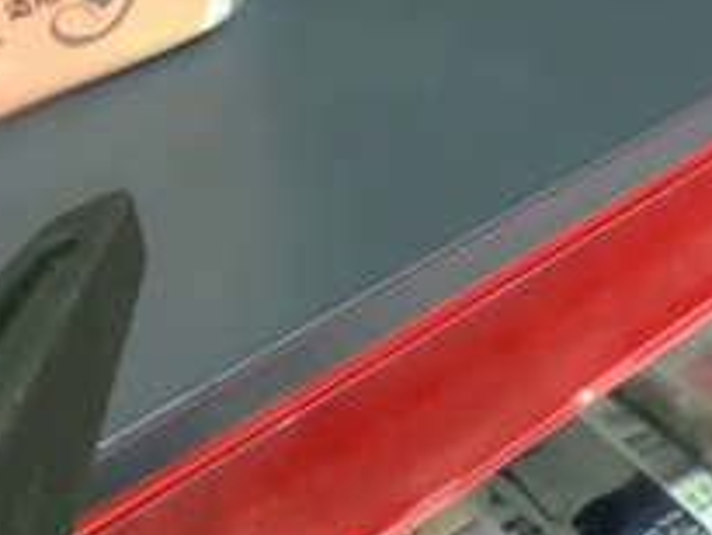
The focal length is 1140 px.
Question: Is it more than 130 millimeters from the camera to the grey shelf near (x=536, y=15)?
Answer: Yes.

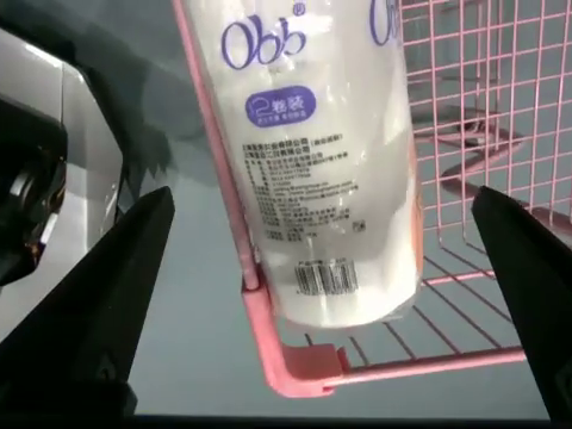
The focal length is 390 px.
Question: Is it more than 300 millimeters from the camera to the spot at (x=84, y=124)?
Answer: Yes.

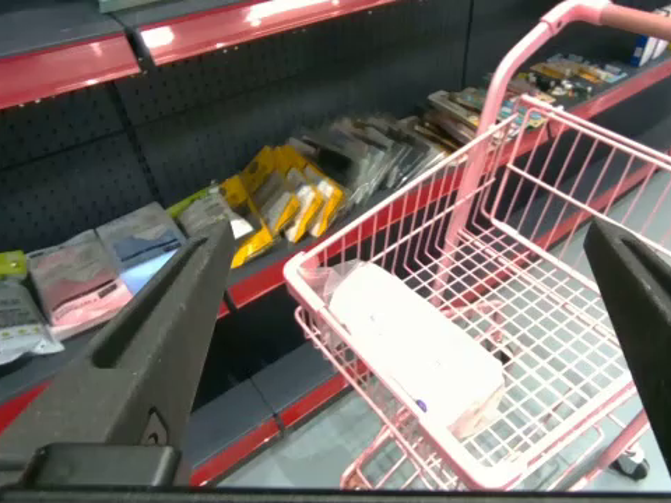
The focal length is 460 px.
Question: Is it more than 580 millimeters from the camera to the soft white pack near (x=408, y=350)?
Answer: No.

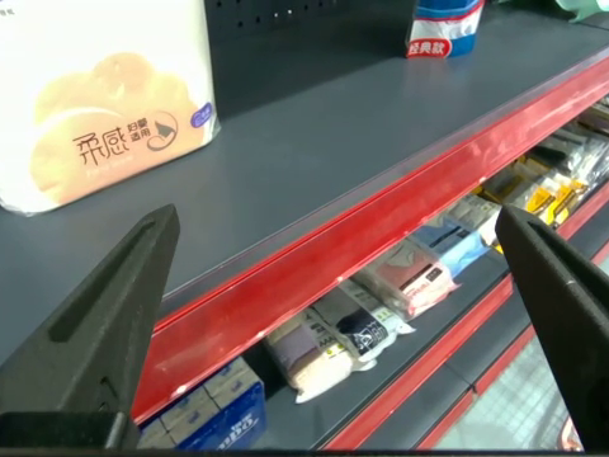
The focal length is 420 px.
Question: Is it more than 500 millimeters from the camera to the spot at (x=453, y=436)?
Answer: Yes.

